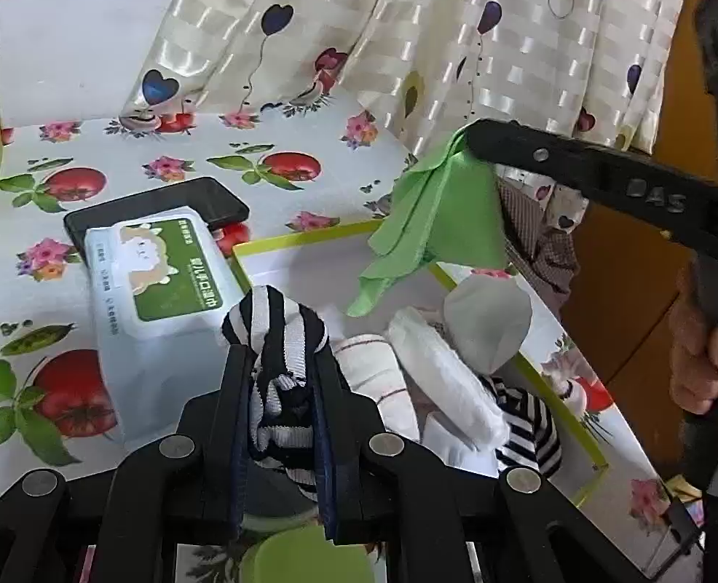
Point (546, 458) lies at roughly 27 cm from the camera.
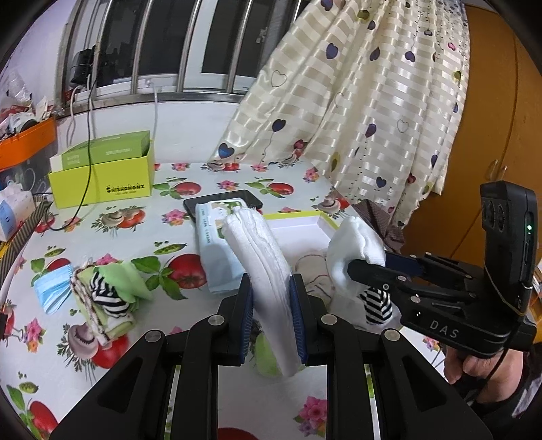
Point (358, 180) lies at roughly 81 cm from the camera.
